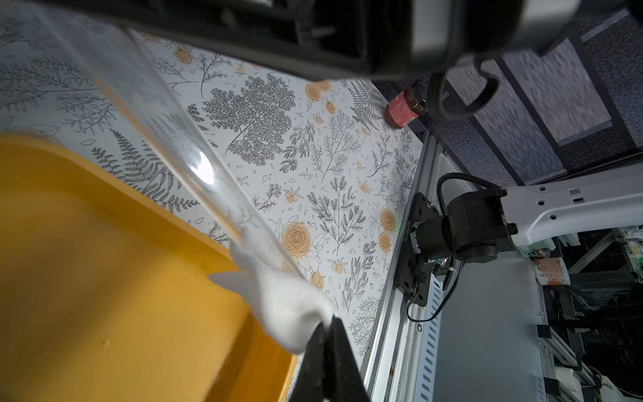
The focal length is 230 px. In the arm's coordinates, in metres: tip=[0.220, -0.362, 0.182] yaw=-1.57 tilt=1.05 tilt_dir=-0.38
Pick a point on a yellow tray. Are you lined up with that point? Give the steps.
Yellow tray: pixel (119, 325)
Going straight down, the gripper lands at: (234, 324)
Error right in the picture ≈ -0.086 m
Error up in the picture ≈ 0.000 m
Picture right, in the arm's axes = (cos(yaw), sin(yaw)) = (cos(-1.57), sin(-1.57)) = (0.001, -1.000)
Picture up, in the arm's axes = (-sin(yaw), cos(yaw)) = (1.000, 0.001)
Move = error right * picture right + error up * picture up = -0.086 * (0.001, -1.000) + 0.000 * (1.000, 0.001) = (0.000, 0.086) m
Target = tip + move = (0.220, -0.362) + (0.000, 0.086) = (0.220, -0.276) m
Distance to move = sqrt(0.000^2 + 0.086^2) = 0.086 m
Lined up (within 0.02 m)? 0.086 >= 0.02, so no
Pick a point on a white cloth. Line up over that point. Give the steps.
White cloth: pixel (286, 316)
Going straight down, the gripper lands at: (234, 324)
Error right in the picture ≈ -0.015 m (as if seen from straight overhead; perspective puts the point's pixel right of the landing spot)
Error up in the picture ≈ 0.004 m
Picture right, in the arm's axes = (cos(yaw), sin(yaw)) = (cos(-1.57), sin(-1.57)) = (0.001, -1.000)
Picture up, in the arm's axes = (-sin(yaw), cos(yaw)) = (1.000, 0.001)
Move = error right * picture right + error up * picture up = -0.015 * (0.001, -1.000) + 0.004 * (1.000, 0.001) = (0.004, 0.015) m
Target = tip + move = (0.220, -0.362) + (0.004, 0.015) = (0.224, -0.347) m
Distance to move = sqrt(0.004^2 + 0.015^2) = 0.016 m
Already lined up (within 0.02 m)? 0.016 < 0.02, so yes
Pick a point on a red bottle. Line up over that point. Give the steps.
Red bottle: pixel (407, 106)
Going straight down, the gripper lands at: (234, 324)
Error right in the picture ≈ 0.254 m
Error up in the picture ≈ 0.354 m
Picture right, in the arm's axes = (cos(yaw), sin(yaw)) = (cos(-1.57), sin(-1.57)) = (0.001, -1.000)
Picture up, in the arm's axes = (-sin(yaw), cos(yaw)) = (1.000, 0.001)
Move = error right * picture right + error up * picture up = 0.254 * (0.001, -1.000) + 0.354 * (1.000, 0.001) = (0.354, -0.254) m
Target = tip + move = (0.220, -0.362) + (0.354, -0.254) = (0.574, -0.616) m
Distance to move = sqrt(0.354^2 + (-0.254)^2) = 0.436 m
Already lined up (within 0.02 m)? 0.436 >= 0.02, so no
